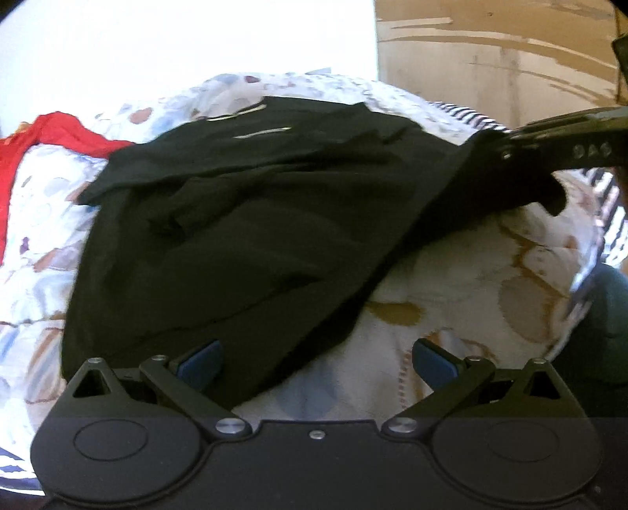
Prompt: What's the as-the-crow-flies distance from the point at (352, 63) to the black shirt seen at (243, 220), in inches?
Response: 64.2 in

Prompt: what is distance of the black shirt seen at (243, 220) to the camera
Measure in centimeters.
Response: 22.4 cm

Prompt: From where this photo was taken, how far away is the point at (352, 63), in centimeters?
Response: 136.1 cm

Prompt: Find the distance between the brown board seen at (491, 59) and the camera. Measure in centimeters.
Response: 71.5 cm

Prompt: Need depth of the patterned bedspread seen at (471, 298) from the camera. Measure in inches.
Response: 7.3 in

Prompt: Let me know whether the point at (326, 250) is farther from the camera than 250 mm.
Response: no

